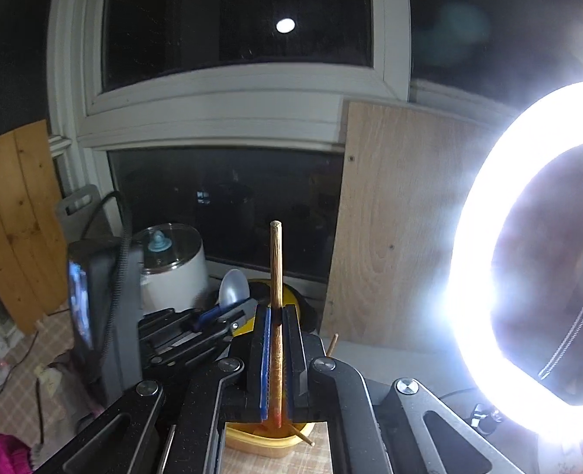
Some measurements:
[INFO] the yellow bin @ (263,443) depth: 19.8 centimeters.
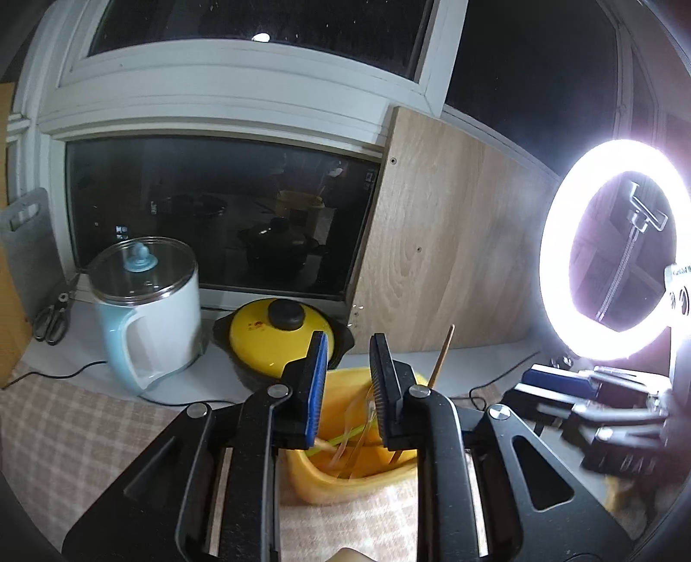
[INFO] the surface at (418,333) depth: 48.3 centimeters.
